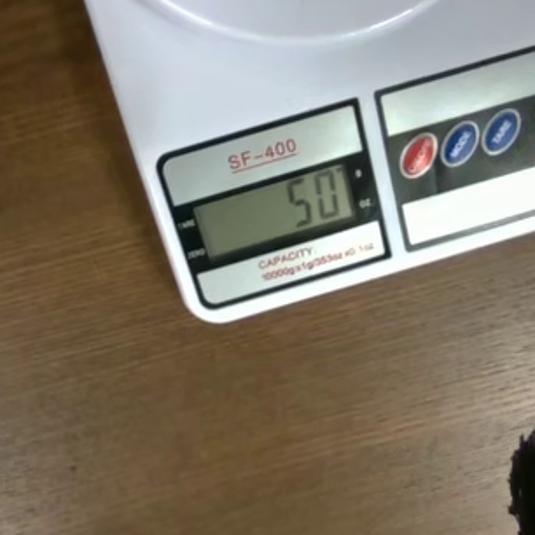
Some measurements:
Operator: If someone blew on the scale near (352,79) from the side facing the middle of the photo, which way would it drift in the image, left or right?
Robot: Right.
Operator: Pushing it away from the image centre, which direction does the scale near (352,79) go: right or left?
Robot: Right.
